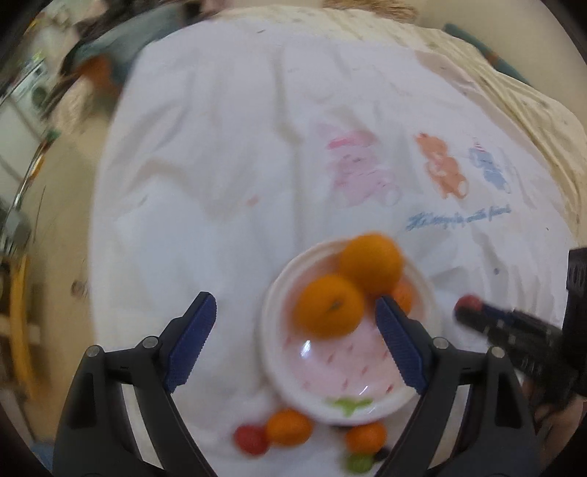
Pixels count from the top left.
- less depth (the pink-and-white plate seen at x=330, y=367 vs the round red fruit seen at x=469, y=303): the round red fruit
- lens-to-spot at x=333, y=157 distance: 11.7 inches
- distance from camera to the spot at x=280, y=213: 9.9 inches
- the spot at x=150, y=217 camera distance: 8.7 inches
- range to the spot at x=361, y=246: 7.9 inches
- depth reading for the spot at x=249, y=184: 10.2 inches
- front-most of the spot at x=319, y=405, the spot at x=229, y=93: the spot at x=319, y=405
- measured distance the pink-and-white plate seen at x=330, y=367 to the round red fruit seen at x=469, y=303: 6.0 inches
